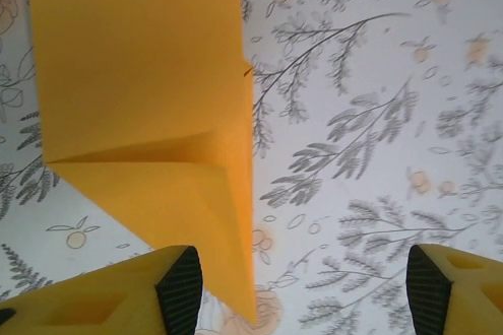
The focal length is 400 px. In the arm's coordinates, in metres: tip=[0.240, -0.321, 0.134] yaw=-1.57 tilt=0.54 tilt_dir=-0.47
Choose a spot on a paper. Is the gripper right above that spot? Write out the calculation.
Paper: at (144, 76)
Going straight down, the gripper lands at: (242, 190)
Error right in the image: about -0.048 m
Error up in the image: about 0.058 m
Image right, in the arm's axes = (cos(yaw), sin(yaw)) = (cos(-1.57), sin(-1.57)) = (0.001, -1.000)
Image up, in the arm's axes = (-sin(yaw), cos(yaw)) = (1.000, 0.001)
Move = error right * image right + error up * image up = -0.048 * (0.001, -1.000) + 0.058 * (1.000, 0.001) = (0.058, 0.048) m
Target = tip + move = (0.240, -0.321) + (0.058, 0.048) = (0.298, -0.273) m
Distance to move = sqrt(0.058^2 + 0.048^2) = 0.075 m
Lined up (within 0.02 m)? 0.075 >= 0.02, so no
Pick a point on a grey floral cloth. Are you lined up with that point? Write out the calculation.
Grey floral cloth: at (431, 44)
Going straight down, the gripper lands at: (242, 190)
Error right in the image: about 0.114 m
Error up in the image: about 0.082 m
Image right, in the arm's axes = (cos(yaw), sin(yaw)) = (cos(-1.57), sin(-1.57)) = (0.001, -1.000)
Image up, in the arm's axes = (-sin(yaw), cos(yaw)) = (1.000, 0.001)
Move = error right * image right + error up * image up = 0.114 * (0.001, -1.000) + 0.082 * (1.000, 0.001) = (0.082, -0.114) m
Target = tip + move = (0.240, -0.321) + (0.082, -0.114) = (0.322, -0.435) m
Distance to move = sqrt(0.082^2 + (-0.114)^2) = 0.140 m
Lined up (within 0.02 m)? 0.140 >= 0.02, so no
